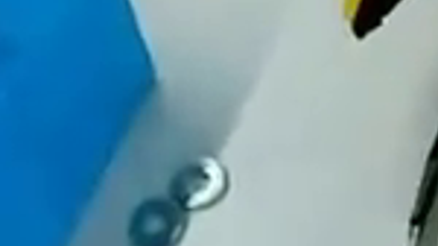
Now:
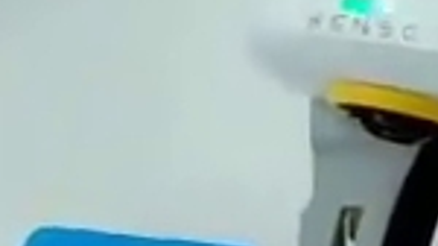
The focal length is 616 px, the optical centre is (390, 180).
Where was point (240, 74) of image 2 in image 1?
out of view
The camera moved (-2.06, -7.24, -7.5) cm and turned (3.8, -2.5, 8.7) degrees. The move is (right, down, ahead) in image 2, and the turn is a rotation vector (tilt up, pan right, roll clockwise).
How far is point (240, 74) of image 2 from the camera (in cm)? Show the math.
Match in image 1: out of view, so can't triangulate
Estimated depth ≈ 36.2 cm
